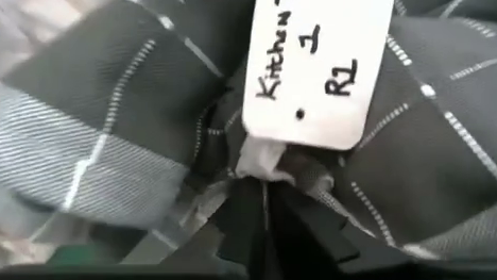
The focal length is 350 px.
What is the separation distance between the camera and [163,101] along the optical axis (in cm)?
9.2

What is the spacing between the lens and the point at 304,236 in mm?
77

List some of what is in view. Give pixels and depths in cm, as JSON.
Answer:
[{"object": "white paper tag", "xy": [318, 47], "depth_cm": 8.6}, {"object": "dark grey checked towel", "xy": [106, 101], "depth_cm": 8.5}]

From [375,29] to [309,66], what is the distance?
0.73 inches

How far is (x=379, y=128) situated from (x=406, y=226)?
0.085 feet

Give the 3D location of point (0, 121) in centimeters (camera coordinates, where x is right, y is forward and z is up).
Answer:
(-6.0, 8.0, 0.4)

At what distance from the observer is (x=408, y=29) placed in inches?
3.56

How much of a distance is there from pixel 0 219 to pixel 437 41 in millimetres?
128

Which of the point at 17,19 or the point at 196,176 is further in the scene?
the point at 17,19

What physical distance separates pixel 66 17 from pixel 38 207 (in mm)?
94

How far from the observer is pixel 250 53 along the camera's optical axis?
8.7cm

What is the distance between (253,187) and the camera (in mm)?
98

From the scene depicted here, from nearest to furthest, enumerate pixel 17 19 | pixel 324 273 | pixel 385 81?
pixel 324 273 → pixel 385 81 → pixel 17 19

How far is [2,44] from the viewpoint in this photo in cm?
13.7

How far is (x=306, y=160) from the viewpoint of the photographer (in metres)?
0.097

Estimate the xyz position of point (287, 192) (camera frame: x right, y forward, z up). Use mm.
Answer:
(10, 93, -14)

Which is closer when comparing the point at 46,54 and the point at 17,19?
the point at 46,54

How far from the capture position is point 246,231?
70 millimetres
